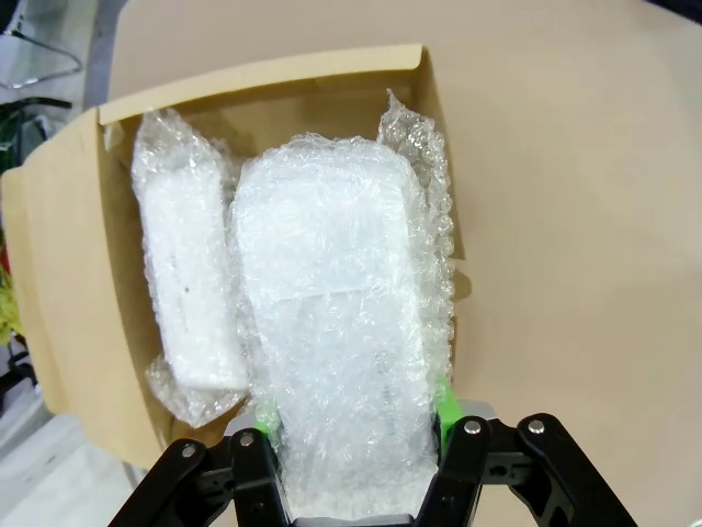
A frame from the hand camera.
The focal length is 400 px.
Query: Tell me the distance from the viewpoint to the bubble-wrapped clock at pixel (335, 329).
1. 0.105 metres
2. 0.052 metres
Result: 1
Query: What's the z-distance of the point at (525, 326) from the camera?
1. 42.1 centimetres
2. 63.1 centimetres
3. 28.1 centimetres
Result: 3
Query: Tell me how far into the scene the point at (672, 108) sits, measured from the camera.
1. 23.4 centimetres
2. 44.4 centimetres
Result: 1
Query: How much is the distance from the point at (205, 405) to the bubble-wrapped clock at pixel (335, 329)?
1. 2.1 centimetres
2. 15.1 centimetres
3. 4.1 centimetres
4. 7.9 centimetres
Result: 2
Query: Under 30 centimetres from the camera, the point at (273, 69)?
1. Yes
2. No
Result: 1
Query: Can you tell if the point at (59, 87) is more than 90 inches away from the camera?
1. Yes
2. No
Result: 2
